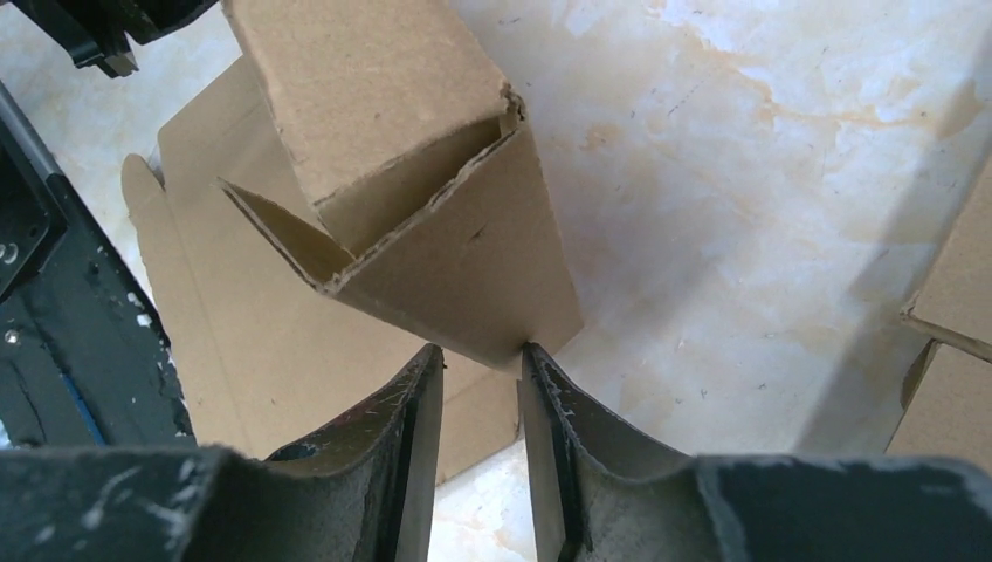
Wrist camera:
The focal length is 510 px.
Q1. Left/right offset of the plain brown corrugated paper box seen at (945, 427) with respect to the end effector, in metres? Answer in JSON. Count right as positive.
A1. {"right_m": 0.112}

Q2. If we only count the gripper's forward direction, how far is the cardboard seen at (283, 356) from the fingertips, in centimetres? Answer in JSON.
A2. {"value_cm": 4.8}

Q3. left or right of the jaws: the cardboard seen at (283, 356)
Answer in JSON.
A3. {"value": "left"}

